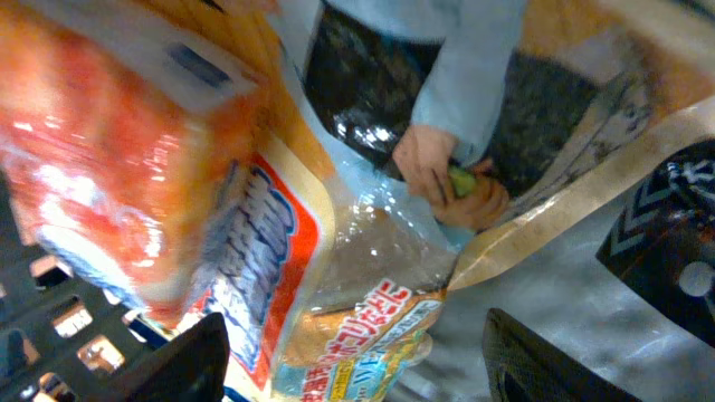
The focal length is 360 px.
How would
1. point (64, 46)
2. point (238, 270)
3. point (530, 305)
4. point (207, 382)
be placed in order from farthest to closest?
point (530, 305) > point (238, 270) > point (207, 382) > point (64, 46)

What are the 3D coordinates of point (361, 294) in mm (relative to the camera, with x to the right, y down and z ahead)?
(1, 19, 75)

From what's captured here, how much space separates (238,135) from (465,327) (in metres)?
0.15

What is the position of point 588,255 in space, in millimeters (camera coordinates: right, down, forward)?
(83, 19, 129)

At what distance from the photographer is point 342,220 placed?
0.231 feet

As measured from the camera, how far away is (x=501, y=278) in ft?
0.49

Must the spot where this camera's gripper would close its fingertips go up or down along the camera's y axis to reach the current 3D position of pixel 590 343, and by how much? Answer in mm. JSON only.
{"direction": "down", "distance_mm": 24}

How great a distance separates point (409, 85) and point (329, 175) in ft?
0.07

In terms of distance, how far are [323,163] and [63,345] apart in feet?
0.58

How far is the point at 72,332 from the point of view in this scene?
170 millimetres

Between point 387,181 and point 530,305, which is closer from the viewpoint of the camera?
point 387,181

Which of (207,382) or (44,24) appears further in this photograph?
(207,382)

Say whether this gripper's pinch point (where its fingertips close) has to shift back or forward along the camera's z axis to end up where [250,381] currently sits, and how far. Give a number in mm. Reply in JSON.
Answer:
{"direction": "forward", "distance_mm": 35}

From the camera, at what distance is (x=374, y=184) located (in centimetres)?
6.3

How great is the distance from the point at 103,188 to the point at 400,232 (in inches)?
2.42

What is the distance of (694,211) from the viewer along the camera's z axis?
0.303 feet

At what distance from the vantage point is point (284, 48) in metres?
0.07

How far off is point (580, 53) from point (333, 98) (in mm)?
39

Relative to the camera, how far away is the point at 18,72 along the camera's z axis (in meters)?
0.07

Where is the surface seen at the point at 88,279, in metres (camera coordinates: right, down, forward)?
(-0.074, 0.021, 0.098)

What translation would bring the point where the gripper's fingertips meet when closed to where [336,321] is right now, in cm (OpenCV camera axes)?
(-0.4, -0.7, -1.3)

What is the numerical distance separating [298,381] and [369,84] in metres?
0.09

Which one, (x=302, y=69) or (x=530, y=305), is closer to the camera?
(x=302, y=69)

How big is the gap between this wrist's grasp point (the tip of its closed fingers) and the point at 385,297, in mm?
28

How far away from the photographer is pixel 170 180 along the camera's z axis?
6.7 cm

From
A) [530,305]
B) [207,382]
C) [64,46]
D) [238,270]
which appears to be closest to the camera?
[64,46]

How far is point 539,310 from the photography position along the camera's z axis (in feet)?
0.49
